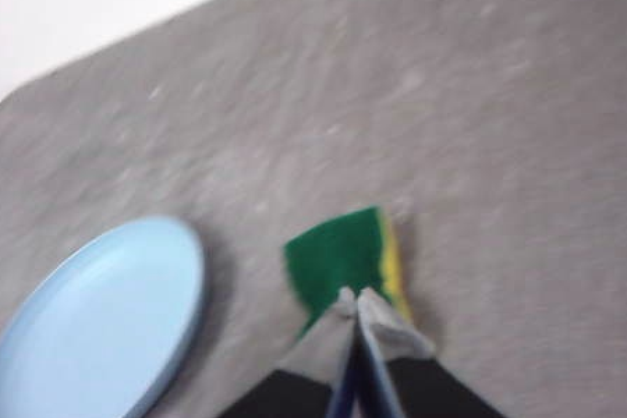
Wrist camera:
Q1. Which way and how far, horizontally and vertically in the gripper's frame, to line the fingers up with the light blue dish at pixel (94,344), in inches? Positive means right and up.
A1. -7.5, -7.8

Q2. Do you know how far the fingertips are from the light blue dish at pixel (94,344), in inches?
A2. 15.3

